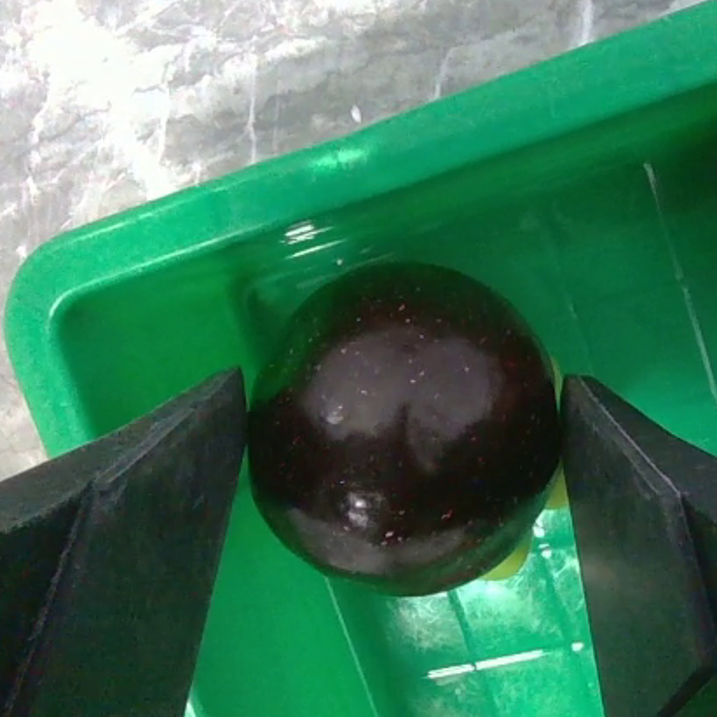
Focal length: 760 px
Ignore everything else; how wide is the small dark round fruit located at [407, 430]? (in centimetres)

5.5

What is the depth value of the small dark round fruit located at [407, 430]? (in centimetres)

12.1

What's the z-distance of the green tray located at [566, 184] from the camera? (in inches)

6.9

